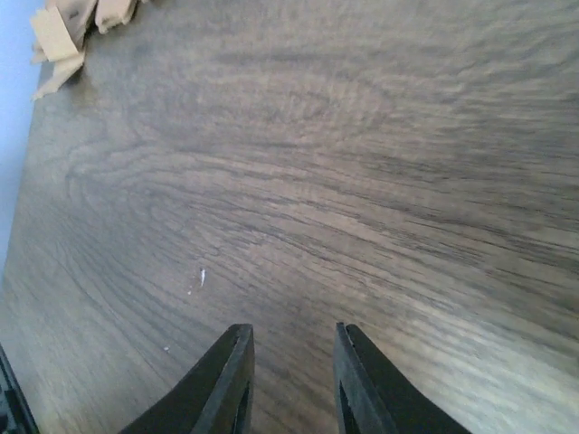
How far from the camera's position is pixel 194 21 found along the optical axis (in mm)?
268

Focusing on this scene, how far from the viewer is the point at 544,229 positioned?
0.115 metres

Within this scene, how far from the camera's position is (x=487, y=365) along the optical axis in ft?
0.398

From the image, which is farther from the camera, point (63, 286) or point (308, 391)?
point (63, 286)

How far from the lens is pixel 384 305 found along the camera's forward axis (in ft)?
0.484

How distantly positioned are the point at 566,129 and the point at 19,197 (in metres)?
0.677

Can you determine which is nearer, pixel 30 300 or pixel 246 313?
pixel 246 313

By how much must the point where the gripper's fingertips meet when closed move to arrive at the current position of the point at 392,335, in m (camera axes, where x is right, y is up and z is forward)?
(0.041, -0.014, 0.049)

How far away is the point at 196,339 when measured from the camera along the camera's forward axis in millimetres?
226

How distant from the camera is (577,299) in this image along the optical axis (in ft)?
0.353

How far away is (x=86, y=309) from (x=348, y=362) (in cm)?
34.7

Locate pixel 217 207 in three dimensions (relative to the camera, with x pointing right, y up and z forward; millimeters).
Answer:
(-45, 6, 226)

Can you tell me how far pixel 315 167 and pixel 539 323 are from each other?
111mm

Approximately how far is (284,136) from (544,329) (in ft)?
0.468

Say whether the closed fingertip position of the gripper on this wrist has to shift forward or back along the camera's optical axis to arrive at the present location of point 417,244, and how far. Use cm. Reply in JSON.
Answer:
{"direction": "forward", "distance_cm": 4.6}

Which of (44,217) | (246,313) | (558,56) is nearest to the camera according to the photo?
(558,56)

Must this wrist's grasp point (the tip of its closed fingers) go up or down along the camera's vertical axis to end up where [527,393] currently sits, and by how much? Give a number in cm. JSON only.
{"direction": "down", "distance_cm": 2.3}

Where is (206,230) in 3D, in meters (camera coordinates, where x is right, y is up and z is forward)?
(-0.053, -0.009, 0.231)

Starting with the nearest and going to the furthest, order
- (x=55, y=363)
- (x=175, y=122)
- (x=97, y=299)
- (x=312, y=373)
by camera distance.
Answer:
(x=312, y=373) → (x=175, y=122) → (x=97, y=299) → (x=55, y=363)

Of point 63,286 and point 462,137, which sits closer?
point 462,137

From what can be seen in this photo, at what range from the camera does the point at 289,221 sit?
186mm

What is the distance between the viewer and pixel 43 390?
39.8 centimetres

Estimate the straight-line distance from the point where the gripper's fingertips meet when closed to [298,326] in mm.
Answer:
83

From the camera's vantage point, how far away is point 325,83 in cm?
18.0

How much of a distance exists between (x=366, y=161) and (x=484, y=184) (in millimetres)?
50

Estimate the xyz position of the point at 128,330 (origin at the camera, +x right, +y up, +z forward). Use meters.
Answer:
(-0.129, -0.092, 0.285)

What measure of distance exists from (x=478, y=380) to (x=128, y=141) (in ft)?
1.033
